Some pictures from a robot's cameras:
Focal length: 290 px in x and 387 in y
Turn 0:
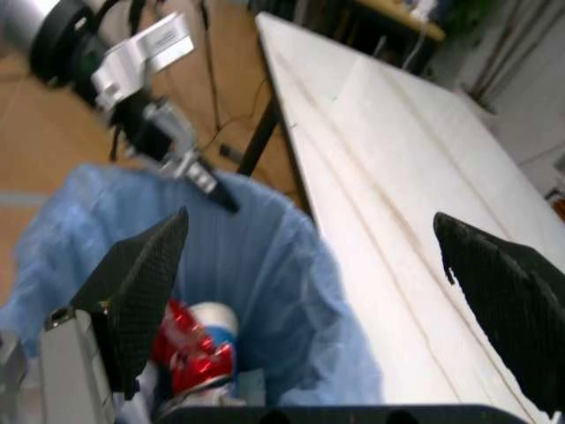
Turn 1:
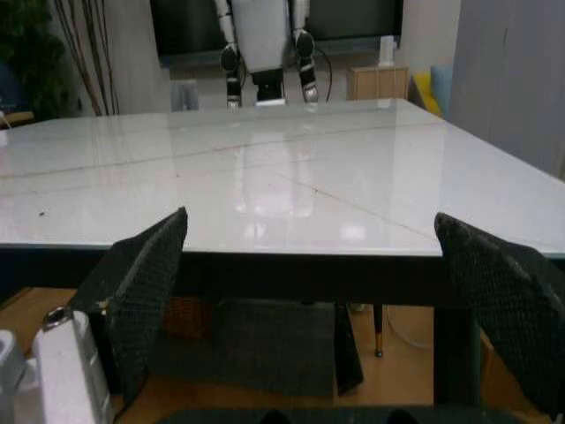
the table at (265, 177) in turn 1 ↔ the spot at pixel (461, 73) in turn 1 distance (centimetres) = 148.3
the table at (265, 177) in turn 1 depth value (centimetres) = 34.0
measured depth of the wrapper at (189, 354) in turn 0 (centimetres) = 24.9
